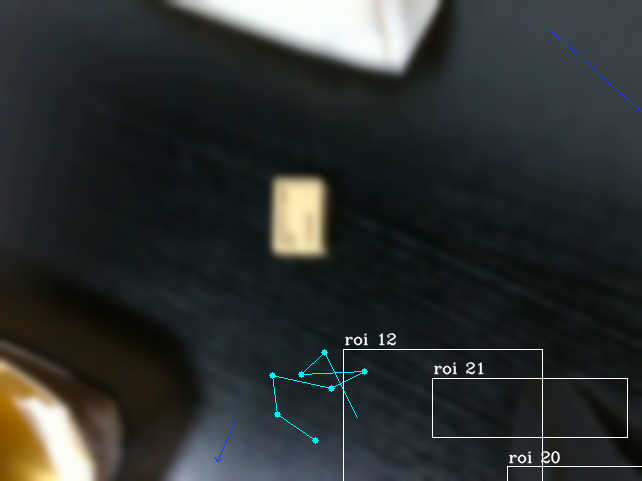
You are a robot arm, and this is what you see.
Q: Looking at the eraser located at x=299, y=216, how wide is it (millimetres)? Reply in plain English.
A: Probably around 25 millimetres.
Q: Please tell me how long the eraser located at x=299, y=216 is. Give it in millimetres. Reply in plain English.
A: 37 millimetres.
